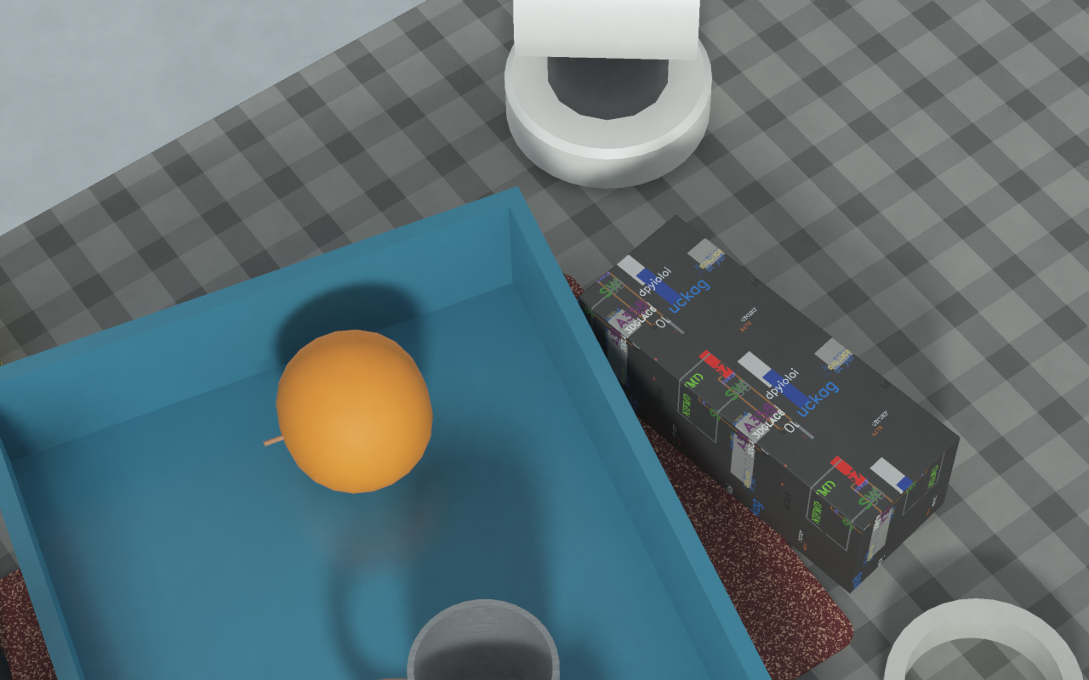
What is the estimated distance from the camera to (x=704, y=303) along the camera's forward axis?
121.1 centimetres

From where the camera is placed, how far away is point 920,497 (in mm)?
1182

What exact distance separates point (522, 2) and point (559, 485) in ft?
0.82

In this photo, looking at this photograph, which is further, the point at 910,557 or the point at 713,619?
the point at 910,557

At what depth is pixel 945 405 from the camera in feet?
4.13

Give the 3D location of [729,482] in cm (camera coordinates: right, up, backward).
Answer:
(9.4, -7.2, -122.0)

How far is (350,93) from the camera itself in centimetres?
137.7

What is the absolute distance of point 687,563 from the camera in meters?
1.13

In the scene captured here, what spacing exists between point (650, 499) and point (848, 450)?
0.10 meters

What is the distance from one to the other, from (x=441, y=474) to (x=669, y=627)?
145 millimetres

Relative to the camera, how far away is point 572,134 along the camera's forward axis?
1314 millimetres

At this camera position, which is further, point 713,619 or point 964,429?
point 964,429

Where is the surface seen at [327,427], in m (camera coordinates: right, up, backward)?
(-0.106, -0.043, -1.172)

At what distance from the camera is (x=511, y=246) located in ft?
4.16

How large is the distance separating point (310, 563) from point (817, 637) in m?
0.26

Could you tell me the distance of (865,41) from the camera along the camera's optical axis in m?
1.39

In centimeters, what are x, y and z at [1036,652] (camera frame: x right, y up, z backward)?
(23.9, -15.2, -116.7)

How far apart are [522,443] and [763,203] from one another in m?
0.20

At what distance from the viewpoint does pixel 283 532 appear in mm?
1221
